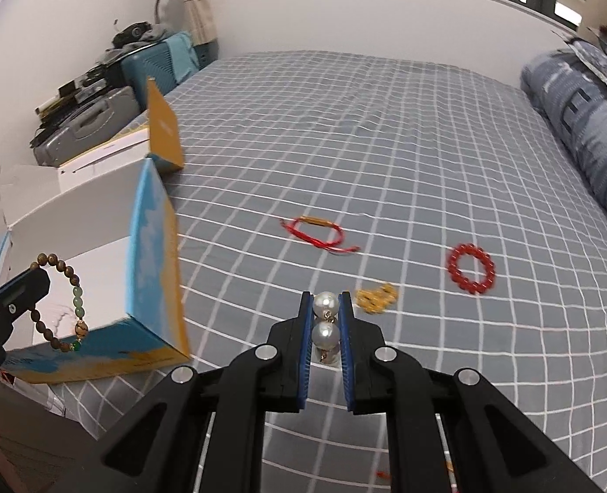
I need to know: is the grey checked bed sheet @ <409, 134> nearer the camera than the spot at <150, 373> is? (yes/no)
No
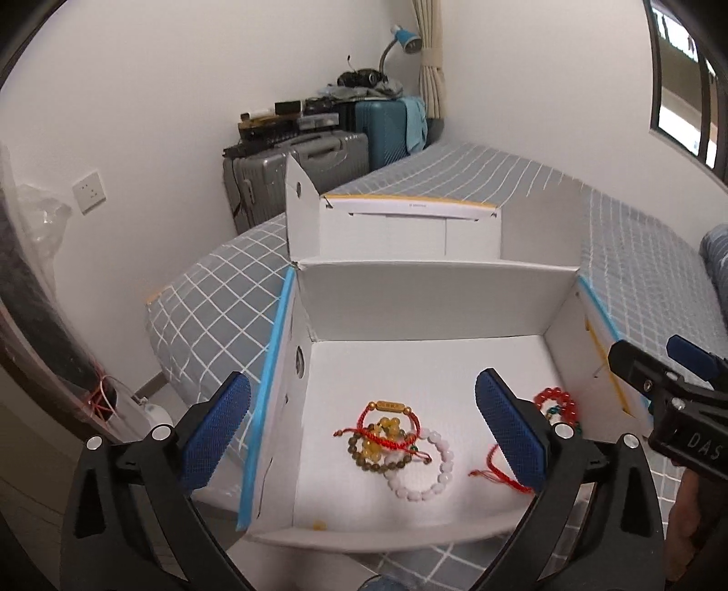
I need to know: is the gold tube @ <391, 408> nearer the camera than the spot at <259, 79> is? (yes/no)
Yes
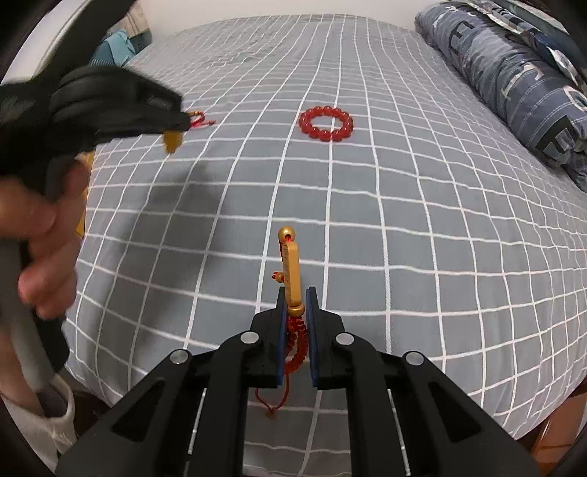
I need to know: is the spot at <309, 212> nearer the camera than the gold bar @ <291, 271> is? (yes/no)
No
